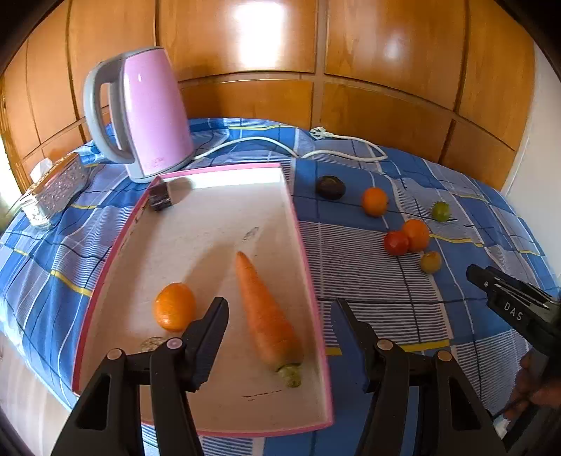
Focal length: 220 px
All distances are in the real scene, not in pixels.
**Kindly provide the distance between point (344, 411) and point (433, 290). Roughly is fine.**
157 millimeters

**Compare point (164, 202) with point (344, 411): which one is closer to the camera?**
point (344, 411)

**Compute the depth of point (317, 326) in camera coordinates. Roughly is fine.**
131 millimeters

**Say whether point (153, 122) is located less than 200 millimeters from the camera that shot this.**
no

